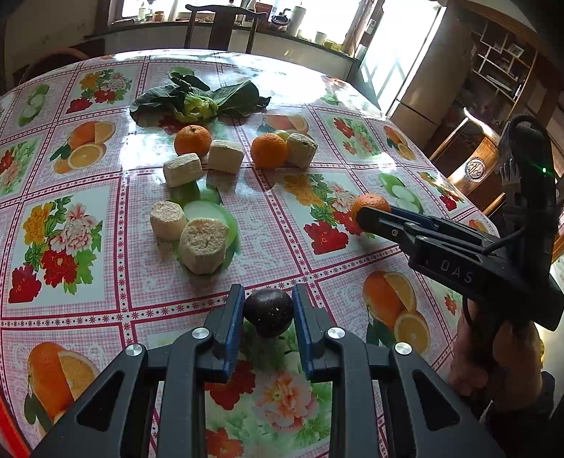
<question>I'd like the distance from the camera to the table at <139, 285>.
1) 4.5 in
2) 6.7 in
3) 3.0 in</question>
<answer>1</answer>
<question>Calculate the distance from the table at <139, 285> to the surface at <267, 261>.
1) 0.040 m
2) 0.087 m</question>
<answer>2</answer>
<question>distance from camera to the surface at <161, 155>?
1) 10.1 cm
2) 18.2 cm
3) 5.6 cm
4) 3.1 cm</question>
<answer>2</answer>
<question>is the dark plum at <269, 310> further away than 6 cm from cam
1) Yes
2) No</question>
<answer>1</answer>
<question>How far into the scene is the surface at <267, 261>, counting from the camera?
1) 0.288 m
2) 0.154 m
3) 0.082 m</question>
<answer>2</answer>
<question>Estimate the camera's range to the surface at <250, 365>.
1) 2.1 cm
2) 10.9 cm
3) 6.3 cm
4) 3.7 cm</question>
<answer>2</answer>
